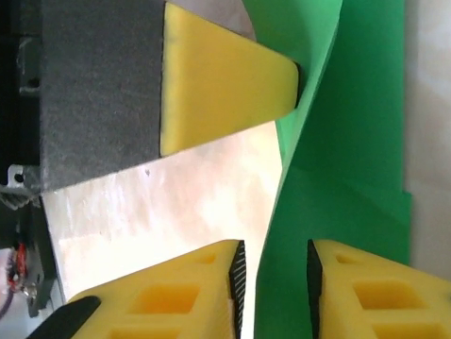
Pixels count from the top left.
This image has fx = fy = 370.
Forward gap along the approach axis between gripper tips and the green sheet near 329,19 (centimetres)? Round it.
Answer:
3 cm.
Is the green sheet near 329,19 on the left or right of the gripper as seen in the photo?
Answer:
Right.
